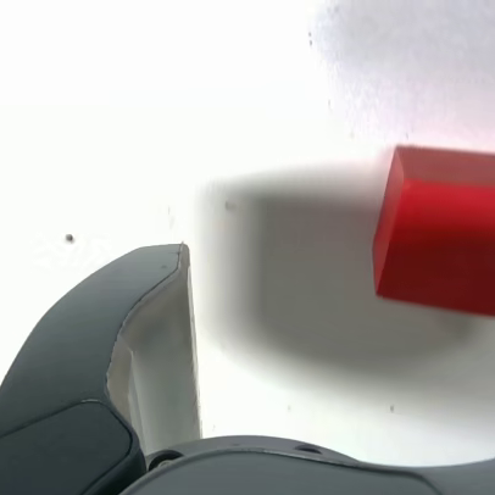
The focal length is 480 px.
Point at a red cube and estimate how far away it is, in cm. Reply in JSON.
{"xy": [462, 231], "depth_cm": 13.2}
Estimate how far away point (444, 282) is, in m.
0.142
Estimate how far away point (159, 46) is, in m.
0.172
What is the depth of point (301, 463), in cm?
6.0
